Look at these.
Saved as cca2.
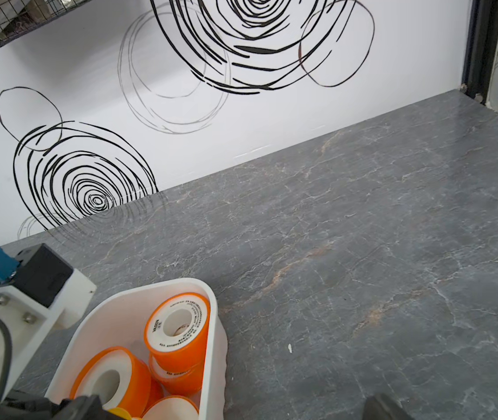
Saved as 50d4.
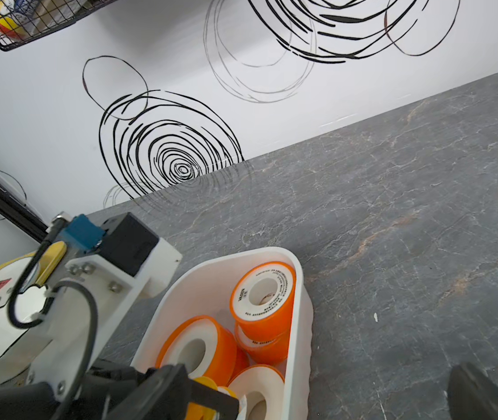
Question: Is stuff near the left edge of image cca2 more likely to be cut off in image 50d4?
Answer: no

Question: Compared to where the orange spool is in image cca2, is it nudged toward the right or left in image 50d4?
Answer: right

